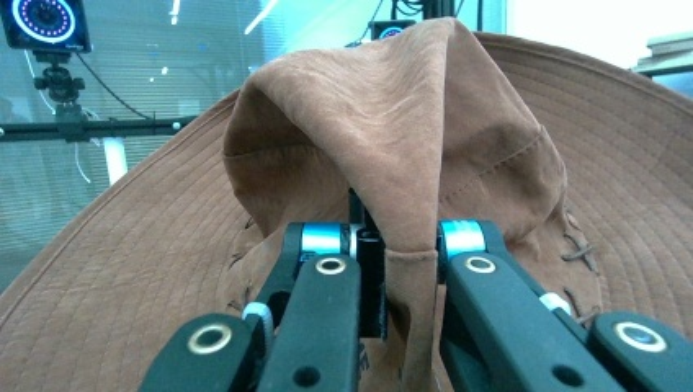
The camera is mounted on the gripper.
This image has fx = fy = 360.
(1) Estimate how far from the lens the spot at (666, 53) is.
Solution: 2.35 m.
(2) What's the range from the camera to the spot at (66, 106)?
Solution: 0.78 m.
(3) what is distance of the spot at (76, 43) to the camera
Solution: 0.70 m.
(4) The spot at (79, 44) is how far from the camera?
Solution: 0.70 m.
(5) At what distance from the camera does the spot at (71, 54) appear?
Solution: 0.72 m.
